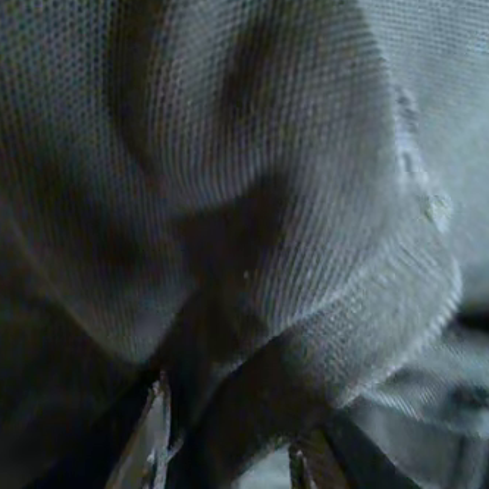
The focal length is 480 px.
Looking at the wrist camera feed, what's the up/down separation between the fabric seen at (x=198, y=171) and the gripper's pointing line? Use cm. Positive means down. -4.7
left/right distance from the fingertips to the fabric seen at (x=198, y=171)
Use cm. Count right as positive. -0.4
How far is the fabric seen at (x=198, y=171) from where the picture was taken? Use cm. 7.3
